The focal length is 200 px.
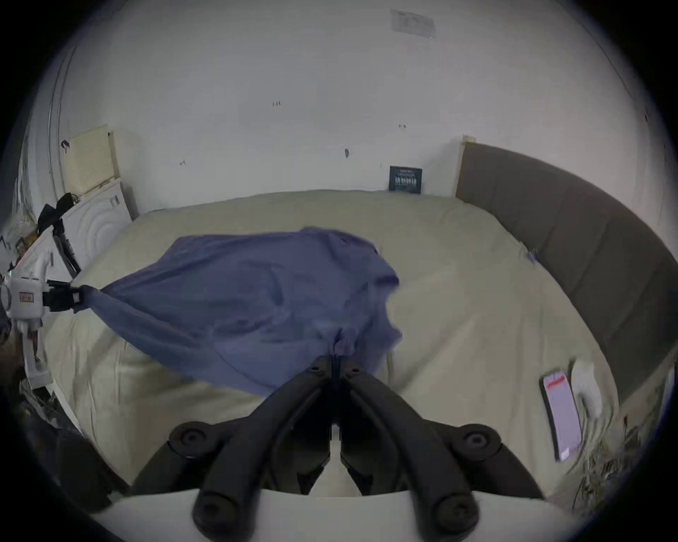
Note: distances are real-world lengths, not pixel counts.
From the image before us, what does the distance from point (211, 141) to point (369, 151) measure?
85.4cm

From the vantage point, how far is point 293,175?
940 millimetres

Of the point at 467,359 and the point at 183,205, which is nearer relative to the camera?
the point at 467,359

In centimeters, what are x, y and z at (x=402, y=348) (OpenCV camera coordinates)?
(9.2, 11.2, 26.8)

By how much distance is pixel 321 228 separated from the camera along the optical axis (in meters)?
0.568

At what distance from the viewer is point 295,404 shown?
0.064 meters

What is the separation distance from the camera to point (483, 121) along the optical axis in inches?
26.92

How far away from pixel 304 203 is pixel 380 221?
0.337m

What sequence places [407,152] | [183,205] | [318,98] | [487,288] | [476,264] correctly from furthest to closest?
[183,205], [407,152], [318,98], [476,264], [487,288]

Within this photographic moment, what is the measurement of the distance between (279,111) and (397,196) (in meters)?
0.707

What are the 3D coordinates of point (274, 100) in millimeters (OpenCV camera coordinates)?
(-308, -822, 698)

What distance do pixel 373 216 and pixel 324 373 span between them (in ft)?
1.982

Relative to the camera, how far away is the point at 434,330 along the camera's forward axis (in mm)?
286

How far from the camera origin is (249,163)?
88.9 cm

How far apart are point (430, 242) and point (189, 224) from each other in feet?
2.947

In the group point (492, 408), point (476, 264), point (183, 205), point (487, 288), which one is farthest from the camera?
point (183, 205)

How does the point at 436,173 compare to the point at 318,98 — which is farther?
the point at 436,173

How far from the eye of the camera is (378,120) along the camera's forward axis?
2.520 ft

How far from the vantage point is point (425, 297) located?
339 millimetres

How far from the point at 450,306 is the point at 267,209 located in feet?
2.287

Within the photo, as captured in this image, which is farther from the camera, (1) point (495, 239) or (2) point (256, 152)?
(2) point (256, 152)

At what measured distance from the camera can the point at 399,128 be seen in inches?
30.90

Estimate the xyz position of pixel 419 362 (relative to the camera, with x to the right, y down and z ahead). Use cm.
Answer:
(11.2, 12.8, 24.9)
